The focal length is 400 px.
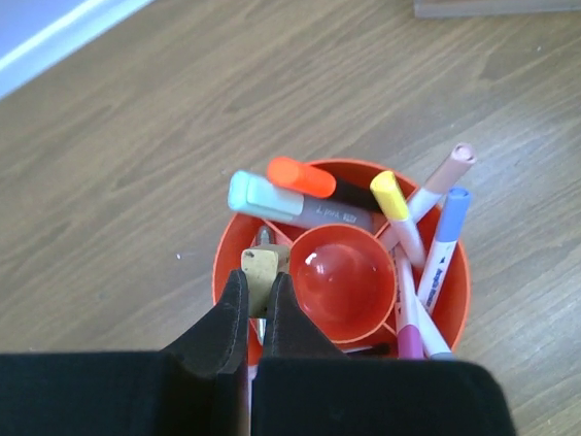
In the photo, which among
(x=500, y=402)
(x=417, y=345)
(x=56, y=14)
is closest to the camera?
(x=500, y=402)

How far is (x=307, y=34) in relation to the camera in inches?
14.41

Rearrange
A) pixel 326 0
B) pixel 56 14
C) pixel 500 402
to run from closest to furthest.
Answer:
pixel 500 402 → pixel 326 0 → pixel 56 14

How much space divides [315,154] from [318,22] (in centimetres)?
12.3

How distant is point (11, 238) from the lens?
1.196 feet

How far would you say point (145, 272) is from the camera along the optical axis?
34.6cm

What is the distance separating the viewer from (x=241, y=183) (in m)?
0.223

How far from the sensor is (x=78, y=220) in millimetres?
360

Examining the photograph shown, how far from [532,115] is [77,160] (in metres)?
0.398

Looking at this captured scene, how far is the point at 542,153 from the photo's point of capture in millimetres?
328

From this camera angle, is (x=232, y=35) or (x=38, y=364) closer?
(x=38, y=364)

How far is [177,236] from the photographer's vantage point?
1.143 feet

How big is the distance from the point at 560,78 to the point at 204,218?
0.318 m

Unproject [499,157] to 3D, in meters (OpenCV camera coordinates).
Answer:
(0.169, -0.049, 0.331)

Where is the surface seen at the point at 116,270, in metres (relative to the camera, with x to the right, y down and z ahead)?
(-0.153, 0.046, 0.349)

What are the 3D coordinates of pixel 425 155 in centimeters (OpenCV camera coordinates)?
(11.2, -5.2, 33.8)

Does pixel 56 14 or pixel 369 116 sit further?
pixel 56 14

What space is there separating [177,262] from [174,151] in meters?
0.100

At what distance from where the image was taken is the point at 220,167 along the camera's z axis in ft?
1.162

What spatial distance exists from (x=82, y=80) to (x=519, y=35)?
0.394 meters

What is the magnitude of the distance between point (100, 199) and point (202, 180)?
9.7cm

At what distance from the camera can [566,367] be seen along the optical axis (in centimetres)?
30.1
